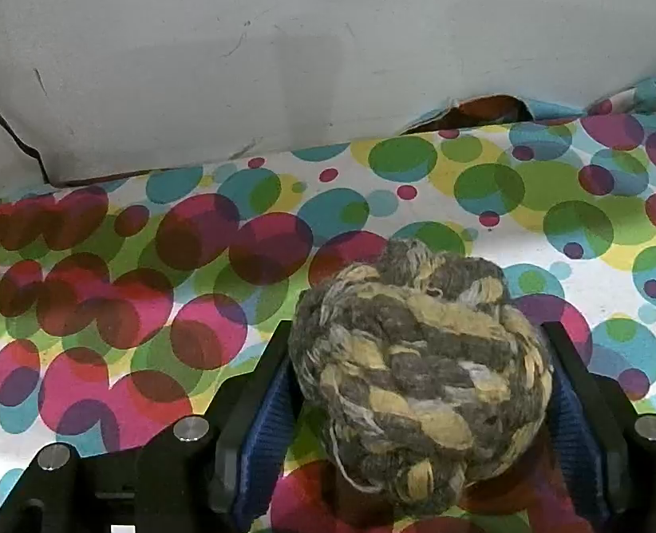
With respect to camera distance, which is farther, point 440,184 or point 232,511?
point 440,184

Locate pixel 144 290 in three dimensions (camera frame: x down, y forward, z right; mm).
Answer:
(9, 155, -61)

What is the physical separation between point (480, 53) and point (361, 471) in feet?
0.466

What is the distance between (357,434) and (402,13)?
12.9cm

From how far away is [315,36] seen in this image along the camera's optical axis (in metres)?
0.150

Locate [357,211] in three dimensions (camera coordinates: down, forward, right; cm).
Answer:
(-1.8, 15.9, 1.0)

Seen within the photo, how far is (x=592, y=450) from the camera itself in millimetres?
68

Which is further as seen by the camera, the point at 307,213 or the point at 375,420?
the point at 307,213

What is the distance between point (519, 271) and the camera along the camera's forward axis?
138mm

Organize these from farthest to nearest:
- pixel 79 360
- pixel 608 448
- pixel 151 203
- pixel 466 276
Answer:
pixel 151 203
pixel 79 360
pixel 466 276
pixel 608 448

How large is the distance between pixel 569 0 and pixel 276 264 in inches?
5.30

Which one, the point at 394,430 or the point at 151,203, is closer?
the point at 394,430

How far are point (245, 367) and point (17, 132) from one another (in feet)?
0.457

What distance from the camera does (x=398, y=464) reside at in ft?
0.264

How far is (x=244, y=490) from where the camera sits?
0.239ft

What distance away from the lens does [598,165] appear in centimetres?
15.4

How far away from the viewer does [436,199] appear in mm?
157

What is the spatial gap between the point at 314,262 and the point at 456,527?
0.086m

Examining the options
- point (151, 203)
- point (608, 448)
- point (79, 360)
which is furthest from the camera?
point (151, 203)

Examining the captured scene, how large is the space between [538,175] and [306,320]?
0.345 ft

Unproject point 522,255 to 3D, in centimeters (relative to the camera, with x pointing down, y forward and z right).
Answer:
(-0.3, 14.0, 5.8)

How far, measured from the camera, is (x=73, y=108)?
165mm

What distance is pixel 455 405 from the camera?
0.076 meters
